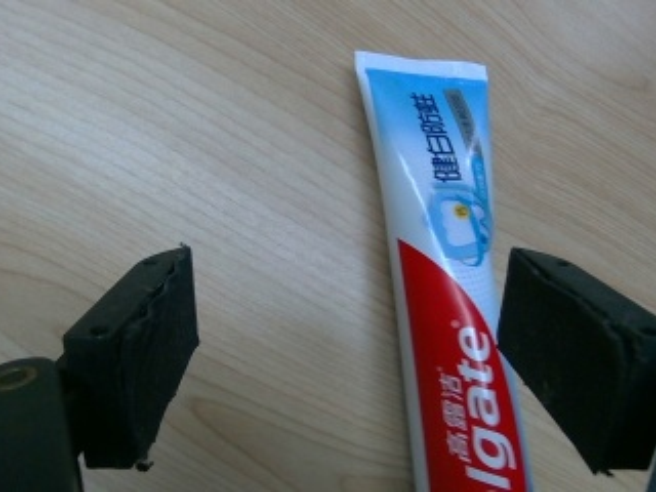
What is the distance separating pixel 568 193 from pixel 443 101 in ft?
0.24

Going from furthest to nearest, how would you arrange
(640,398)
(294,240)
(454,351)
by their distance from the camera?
(294,240) → (454,351) → (640,398)

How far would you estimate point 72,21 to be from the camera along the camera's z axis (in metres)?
0.16

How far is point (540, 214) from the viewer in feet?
0.64

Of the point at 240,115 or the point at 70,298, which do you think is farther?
the point at 240,115

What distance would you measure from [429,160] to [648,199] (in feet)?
0.41

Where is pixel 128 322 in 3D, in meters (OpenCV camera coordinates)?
(-0.031, 0.012, 0.068)

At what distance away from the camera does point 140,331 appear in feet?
0.23

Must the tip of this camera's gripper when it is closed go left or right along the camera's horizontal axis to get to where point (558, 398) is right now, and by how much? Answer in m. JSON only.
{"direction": "right", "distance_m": 0.038}

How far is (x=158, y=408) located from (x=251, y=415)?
0.08 metres

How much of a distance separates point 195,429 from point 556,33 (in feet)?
0.76

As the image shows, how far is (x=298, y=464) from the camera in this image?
0.15 metres

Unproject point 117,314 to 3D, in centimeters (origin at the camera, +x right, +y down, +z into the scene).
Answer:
(-3.3, 1.1, 6.9)

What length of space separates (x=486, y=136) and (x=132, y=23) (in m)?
0.14

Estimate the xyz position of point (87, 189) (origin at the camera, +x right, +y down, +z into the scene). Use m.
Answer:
(-0.084, -0.020, 0.151)

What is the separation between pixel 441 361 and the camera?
0.468 feet

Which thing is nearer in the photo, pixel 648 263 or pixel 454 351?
pixel 454 351

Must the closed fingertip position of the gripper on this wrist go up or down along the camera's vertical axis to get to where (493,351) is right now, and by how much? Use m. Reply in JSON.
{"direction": "down", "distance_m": 0.025}

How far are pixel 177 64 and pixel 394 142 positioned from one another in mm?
87

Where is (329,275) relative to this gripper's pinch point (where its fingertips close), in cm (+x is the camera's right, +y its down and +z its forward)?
(-0.4, 0.3, 5.4)

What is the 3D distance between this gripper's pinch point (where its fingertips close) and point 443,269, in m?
0.05

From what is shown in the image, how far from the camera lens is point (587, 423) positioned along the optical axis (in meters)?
0.07

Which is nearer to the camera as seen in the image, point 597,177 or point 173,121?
point 173,121

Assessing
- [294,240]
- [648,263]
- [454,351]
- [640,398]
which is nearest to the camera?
[640,398]

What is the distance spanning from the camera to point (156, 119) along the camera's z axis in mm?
160

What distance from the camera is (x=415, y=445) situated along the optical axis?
0.15 metres

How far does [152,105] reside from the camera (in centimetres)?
16.1
